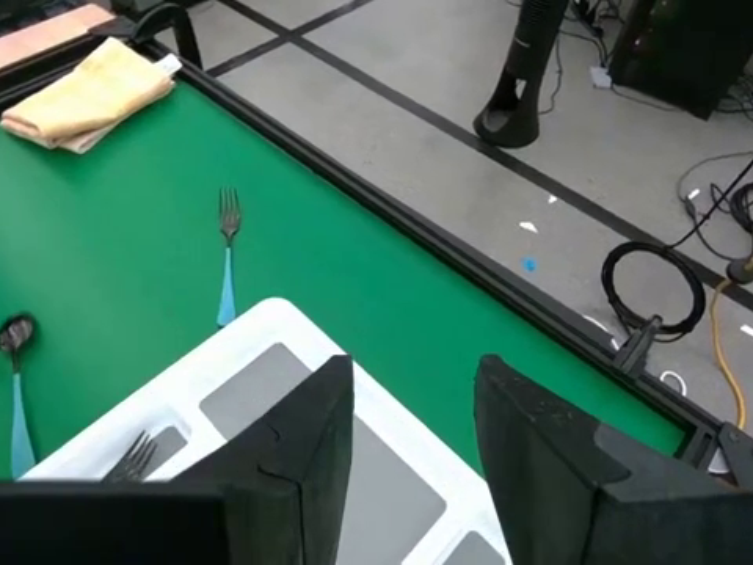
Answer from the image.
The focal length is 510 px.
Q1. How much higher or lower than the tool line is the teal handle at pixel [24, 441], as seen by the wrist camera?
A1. In the wrist camera image, the vertical offset of the teal handle at pixel [24, 441] from the gripper's pointing line is 213mm down.

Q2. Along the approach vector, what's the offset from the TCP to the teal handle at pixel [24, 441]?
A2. The forward distance from the fingertips along the tool axis to the teal handle at pixel [24, 441] is 248mm.

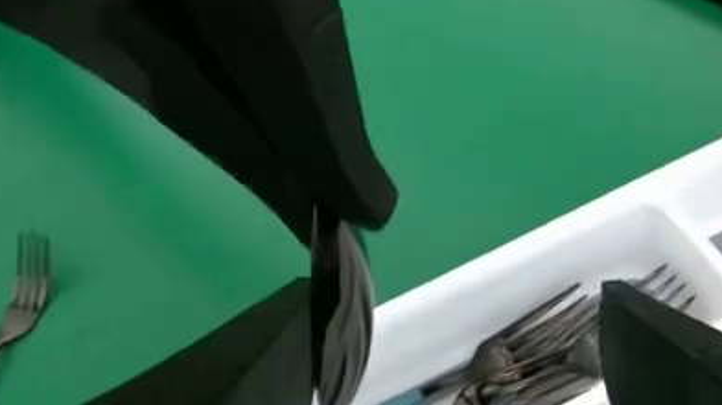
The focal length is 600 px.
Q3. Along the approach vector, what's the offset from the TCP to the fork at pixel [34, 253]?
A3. The forward distance from the fingertips along the tool axis to the fork at pixel [34, 253] is 204mm.

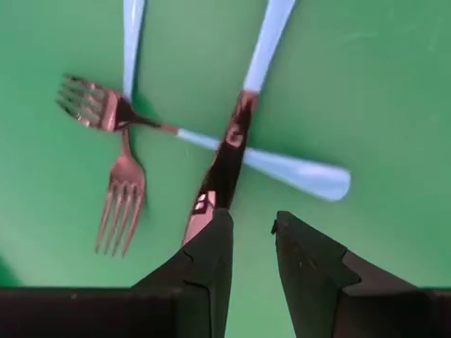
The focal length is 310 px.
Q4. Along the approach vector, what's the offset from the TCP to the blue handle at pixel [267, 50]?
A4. The forward distance from the fingertips along the tool axis to the blue handle at pixel [267, 50] is 64mm.

